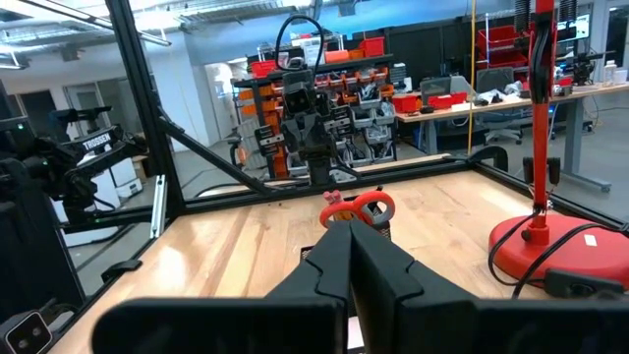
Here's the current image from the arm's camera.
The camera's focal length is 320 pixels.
- Give me the range from the camera to the point at column 485, row 97. A rough figure will do.
- 2.4 meters.
- What's the camera depth reading for the point at column 33, row 58? A rough figure will do.
- 4.1 meters.
- Roughly how far is the point at column 605, row 286 from the point at column 600, row 195 in the actual scene? A rough figure will do.
- 2.7 meters.
- Depth estimate for the point at column 49, row 33, please. A rough figure will do.
- 4.0 meters.
- From the camera, how far is the point at column 144, row 266? A rough figure will do.
- 0.5 meters.
